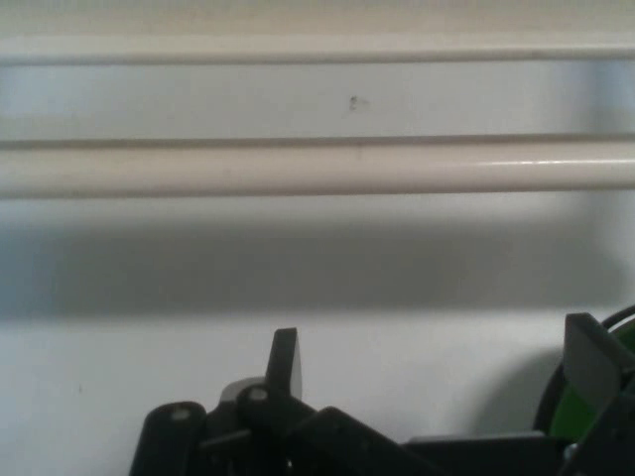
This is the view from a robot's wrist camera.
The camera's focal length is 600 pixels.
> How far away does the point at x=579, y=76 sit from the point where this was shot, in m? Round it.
Around 0.37 m.
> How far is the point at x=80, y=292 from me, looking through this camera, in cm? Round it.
34 cm, roughly.
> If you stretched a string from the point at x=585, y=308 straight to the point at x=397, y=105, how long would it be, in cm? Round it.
Around 16 cm.
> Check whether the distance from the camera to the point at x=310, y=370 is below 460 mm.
Yes
